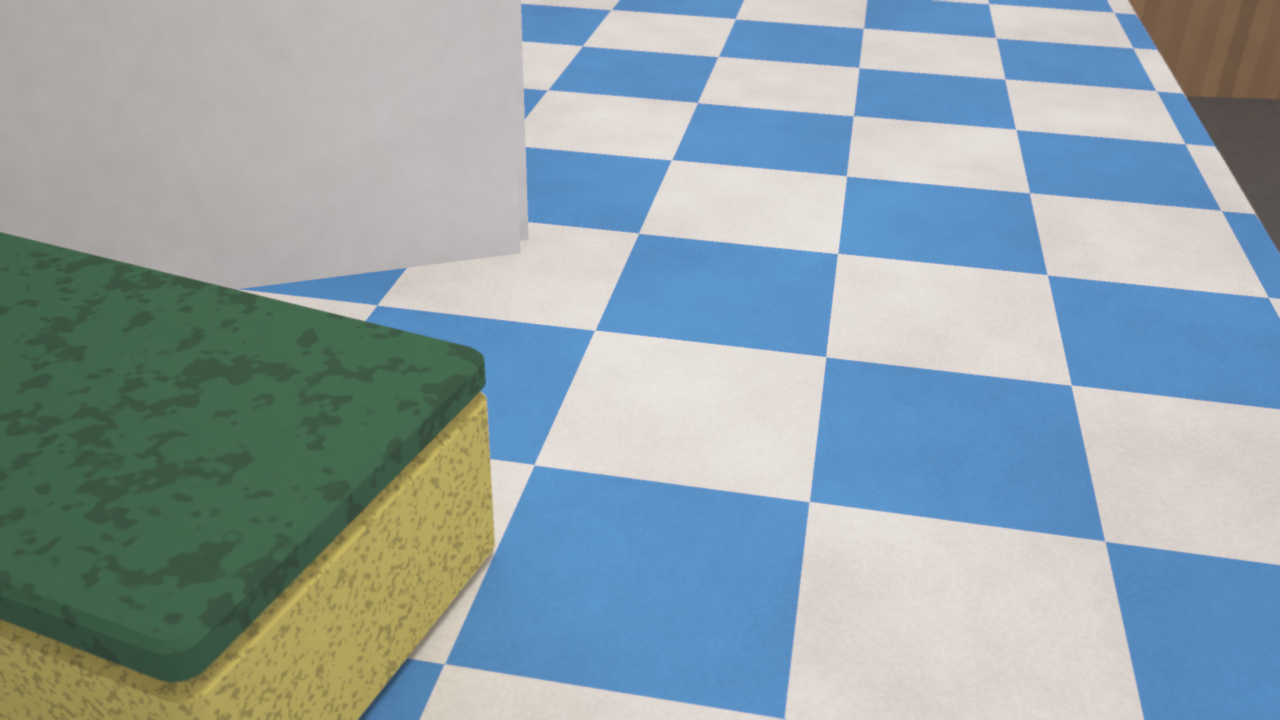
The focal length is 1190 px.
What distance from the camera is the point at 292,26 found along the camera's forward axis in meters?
0.237

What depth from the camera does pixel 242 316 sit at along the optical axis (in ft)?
0.578

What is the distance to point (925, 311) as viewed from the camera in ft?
0.849

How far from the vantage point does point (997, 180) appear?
1.056 ft

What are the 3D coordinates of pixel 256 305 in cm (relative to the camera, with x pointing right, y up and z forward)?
(-5.8, 0.8, 17.9)

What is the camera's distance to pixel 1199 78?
2839 millimetres

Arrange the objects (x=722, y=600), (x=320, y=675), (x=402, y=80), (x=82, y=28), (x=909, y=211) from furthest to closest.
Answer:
(x=909, y=211) → (x=402, y=80) → (x=82, y=28) → (x=722, y=600) → (x=320, y=675)

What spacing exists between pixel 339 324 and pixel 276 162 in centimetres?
8.9

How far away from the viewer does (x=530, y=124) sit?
1.151 feet

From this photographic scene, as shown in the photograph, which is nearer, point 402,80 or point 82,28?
point 82,28

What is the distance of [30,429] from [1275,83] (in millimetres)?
3195

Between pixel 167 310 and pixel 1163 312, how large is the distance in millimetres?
203

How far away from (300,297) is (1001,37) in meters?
0.293

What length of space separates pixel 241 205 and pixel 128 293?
0.243ft

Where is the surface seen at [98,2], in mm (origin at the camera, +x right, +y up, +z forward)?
(-102, 67, 224)

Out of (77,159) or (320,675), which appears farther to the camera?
(77,159)

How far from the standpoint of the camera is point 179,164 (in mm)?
243

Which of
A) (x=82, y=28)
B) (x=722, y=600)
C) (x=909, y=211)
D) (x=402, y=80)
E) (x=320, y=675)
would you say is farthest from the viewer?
(x=909, y=211)

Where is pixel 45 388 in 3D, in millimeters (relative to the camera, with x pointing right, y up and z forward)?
(-79, -4, 159)

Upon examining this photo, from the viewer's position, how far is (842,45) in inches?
16.71

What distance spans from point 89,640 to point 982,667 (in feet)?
0.383

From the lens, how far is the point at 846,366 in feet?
0.783

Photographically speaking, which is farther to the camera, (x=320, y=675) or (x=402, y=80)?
(x=402, y=80)
